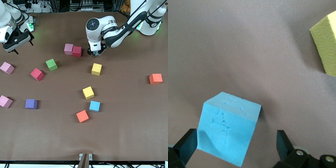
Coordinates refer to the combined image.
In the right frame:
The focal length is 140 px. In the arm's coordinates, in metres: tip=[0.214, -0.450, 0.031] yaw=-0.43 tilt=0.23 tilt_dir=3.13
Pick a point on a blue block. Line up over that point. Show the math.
Blue block: at (229, 127)
Going straight down, the gripper lands at: (237, 136)
Offset right in the image ≈ -0.004 m
Offset up in the image ≈ 0.019 m
Image right, in the arm's axes = (cos(yaw), sin(yaw)) = (cos(-0.43), sin(-0.43)) = (0.909, -0.417)
Image up, in the arm's axes = (-sin(yaw), cos(yaw)) = (0.417, 0.909)
Move = offset right × image right + offset up × image up = -0.004 × (0.909, -0.417) + 0.019 × (0.417, 0.909) = (0.004, 0.019) m
Target = tip + move = (0.214, -0.450) + (0.004, 0.019) = (0.218, -0.431) m
Length of the move = √(0.004² + 0.019²) = 0.019 m
Lined up before the move (within 0.02 m)? 0.019 < 0.02, so yes
